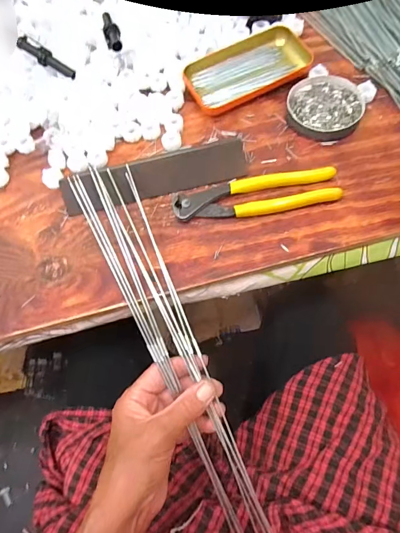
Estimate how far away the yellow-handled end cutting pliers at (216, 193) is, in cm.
37.4
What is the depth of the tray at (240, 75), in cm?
43.3
